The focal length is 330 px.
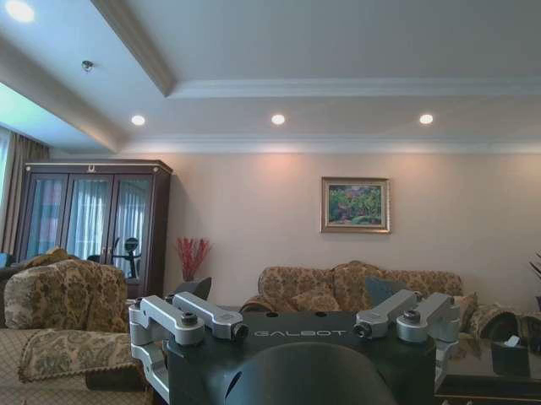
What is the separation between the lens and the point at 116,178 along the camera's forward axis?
11.801ft

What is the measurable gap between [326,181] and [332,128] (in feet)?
1.989

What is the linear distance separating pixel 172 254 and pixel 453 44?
3352 mm

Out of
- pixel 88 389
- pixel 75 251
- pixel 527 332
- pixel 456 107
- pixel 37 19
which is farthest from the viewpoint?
pixel 75 251

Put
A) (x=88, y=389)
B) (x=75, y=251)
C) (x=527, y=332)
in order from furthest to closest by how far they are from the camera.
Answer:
(x=75, y=251) → (x=527, y=332) → (x=88, y=389)

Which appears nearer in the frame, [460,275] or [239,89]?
[239,89]

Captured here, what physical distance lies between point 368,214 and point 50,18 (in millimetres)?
3293

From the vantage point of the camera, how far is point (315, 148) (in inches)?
155.86

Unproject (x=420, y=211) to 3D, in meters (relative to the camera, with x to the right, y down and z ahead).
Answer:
(1.691, 0.047, 3.764)

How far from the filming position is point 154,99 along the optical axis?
3.169m

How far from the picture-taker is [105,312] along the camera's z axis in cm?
200.1

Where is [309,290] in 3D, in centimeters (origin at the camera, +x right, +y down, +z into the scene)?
(38.4, 83.8, 334.1)

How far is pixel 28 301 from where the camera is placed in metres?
1.548

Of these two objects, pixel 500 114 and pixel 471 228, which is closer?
pixel 500 114

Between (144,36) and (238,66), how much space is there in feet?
2.494

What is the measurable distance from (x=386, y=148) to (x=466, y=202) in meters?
1.071

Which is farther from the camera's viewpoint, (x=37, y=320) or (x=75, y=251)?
(x=75, y=251)

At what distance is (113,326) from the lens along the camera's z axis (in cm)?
199.2

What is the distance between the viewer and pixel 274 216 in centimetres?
385.5

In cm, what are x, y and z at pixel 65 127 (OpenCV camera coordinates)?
(-206.9, -80.0, 332.2)

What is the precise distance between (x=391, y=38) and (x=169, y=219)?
2.917 metres

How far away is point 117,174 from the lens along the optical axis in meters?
3.612

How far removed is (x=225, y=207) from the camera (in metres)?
3.908
